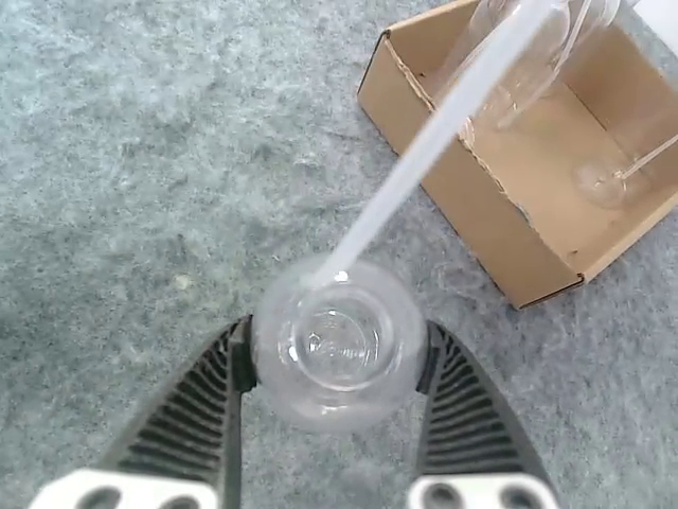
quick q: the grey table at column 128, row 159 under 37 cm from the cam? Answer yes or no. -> Yes
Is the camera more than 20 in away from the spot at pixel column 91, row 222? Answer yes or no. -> No
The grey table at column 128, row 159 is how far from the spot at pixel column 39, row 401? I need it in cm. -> Approximately 11.5 cm
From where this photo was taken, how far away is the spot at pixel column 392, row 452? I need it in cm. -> Approximately 21.2 cm
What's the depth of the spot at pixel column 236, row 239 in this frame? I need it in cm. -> Approximately 22.9 cm
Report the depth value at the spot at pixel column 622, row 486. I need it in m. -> Approximately 0.231 m
